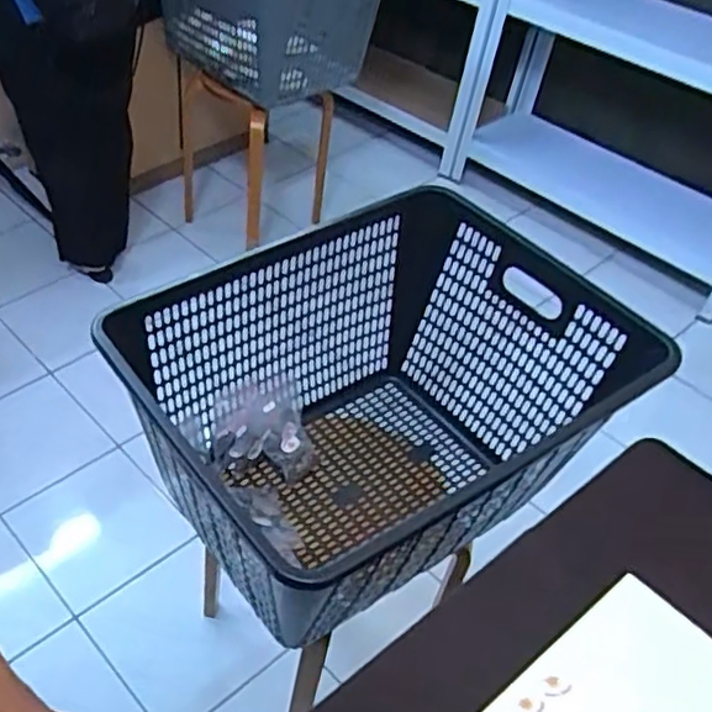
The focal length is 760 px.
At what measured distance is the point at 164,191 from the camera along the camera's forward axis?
238.4 centimetres

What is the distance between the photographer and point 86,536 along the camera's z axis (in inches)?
59.48

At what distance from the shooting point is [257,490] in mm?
1052

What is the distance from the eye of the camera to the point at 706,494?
0.748m

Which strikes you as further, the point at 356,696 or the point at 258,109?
the point at 258,109

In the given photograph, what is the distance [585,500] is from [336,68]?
5.655 feet

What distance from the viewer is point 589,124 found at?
2523mm

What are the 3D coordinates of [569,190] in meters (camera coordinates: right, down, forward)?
(0.623, -0.488, 2.508)

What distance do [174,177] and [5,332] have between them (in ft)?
2.578

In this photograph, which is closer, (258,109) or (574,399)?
(574,399)

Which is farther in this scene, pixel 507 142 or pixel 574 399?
pixel 507 142

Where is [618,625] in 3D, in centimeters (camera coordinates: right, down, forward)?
(21.2, 22.5, 65.3)

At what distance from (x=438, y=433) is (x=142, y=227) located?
148.8cm

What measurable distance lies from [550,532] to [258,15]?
1571 mm

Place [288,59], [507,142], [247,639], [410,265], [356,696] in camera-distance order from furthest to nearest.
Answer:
[507,142]
[288,59]
[247,639]
[410,265]
[356,696]

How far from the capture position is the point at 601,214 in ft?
7.817

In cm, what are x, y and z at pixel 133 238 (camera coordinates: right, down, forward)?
(-70.1, -36.4, 233.5)

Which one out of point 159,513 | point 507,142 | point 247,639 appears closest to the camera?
point 247,639

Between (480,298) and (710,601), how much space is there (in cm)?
56.5

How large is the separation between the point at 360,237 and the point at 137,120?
1.434 meters

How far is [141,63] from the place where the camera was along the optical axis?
6.745ft

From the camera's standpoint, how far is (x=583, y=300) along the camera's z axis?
1012 mm

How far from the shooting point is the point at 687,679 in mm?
629
